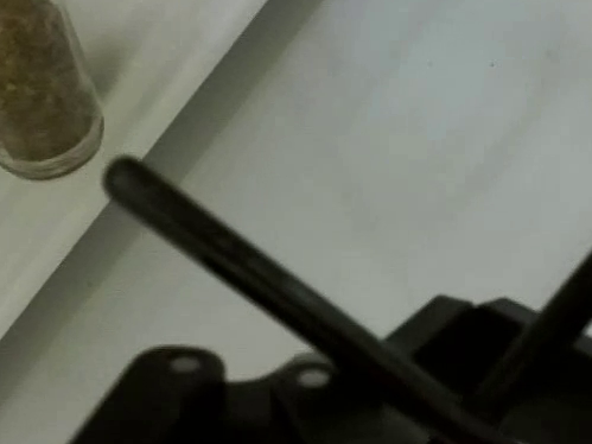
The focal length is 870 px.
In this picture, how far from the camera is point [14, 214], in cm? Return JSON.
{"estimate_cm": 34.1}
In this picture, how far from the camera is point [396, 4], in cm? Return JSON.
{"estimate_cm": 34.9}
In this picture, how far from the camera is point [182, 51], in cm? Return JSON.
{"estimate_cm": 32.5}
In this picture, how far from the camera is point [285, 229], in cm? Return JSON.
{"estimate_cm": 36.7}
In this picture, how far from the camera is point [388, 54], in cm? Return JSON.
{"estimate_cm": 34.8}
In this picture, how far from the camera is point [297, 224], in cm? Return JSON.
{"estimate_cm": 36.4}
